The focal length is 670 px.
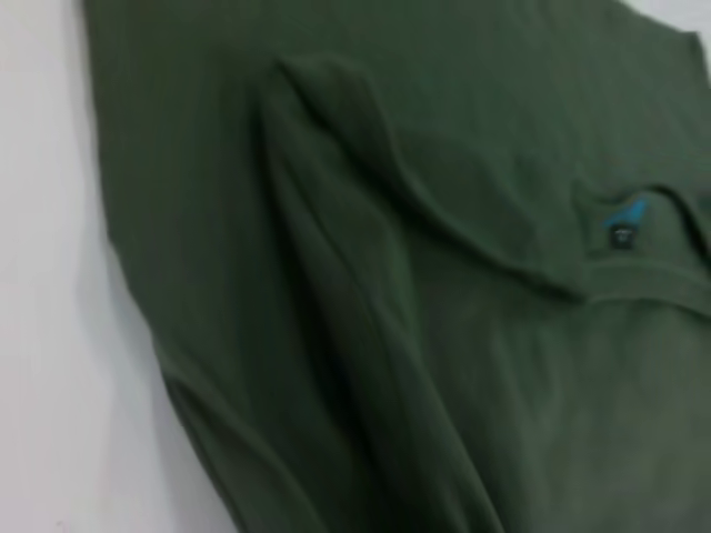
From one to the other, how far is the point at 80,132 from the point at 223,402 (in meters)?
0.098

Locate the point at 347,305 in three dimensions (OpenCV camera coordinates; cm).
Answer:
(0.0, 1.2, 23.5)

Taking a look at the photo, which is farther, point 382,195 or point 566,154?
point 566,154

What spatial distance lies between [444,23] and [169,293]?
9.19 inches

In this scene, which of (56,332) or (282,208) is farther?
(282,208)

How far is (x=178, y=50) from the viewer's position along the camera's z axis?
0.251 meters

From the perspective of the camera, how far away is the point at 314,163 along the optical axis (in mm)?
258

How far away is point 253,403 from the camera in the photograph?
210 mm

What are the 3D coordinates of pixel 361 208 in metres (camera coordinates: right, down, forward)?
(0.005, -0.024, 0.262)

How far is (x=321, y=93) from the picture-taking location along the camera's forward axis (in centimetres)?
27.5

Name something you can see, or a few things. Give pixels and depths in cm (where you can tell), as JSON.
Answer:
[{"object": "shirt", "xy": [421, 332]}, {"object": "label", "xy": [624, 215], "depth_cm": 38.4}]

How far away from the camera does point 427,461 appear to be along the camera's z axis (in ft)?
0.740

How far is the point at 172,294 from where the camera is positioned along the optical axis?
211mm

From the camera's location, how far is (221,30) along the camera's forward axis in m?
0.267

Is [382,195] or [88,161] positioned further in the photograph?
[382,195]

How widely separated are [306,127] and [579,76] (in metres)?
0.237

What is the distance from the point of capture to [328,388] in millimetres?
226

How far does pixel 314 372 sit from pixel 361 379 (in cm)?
1.6
